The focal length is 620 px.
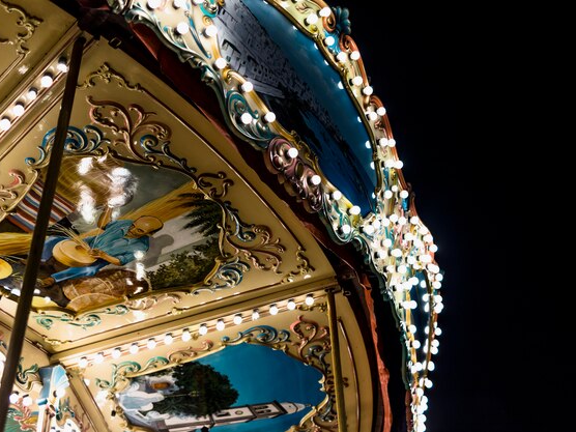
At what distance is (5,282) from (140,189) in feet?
5.59

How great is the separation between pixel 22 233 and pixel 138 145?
139 cm

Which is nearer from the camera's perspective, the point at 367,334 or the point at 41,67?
the point at 41,67

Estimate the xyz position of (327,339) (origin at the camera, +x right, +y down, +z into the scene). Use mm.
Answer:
(365, 1127, 5654)

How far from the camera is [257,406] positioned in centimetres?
646

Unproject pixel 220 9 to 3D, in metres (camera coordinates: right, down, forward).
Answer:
(-0.37, -1.12, 3.37)

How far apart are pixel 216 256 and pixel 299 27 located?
191cm

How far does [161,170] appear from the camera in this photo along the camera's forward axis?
4149mm

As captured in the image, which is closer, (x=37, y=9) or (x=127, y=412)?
(x=37, y=9)

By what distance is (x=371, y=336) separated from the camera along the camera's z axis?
5.24 metres

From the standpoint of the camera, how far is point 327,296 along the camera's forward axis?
511 centimetres

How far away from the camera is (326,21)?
4.25 metres

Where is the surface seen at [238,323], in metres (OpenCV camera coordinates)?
(-0.44, 0.96, 5.52)

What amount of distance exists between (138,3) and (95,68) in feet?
2.54

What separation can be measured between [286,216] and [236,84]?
1.43 m

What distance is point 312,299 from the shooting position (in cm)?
520

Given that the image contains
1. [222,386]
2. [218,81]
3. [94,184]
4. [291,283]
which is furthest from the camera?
[222,386]

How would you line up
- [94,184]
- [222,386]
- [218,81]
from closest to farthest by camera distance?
1. [218,81]
2. [94,184]
3. [222,386]

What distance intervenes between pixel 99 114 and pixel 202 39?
0.96 metres

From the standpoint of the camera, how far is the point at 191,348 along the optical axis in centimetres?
582

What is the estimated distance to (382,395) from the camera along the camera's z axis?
18.3 feet

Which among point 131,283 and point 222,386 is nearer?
point 131,283

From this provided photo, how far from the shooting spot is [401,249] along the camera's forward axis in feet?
17.0
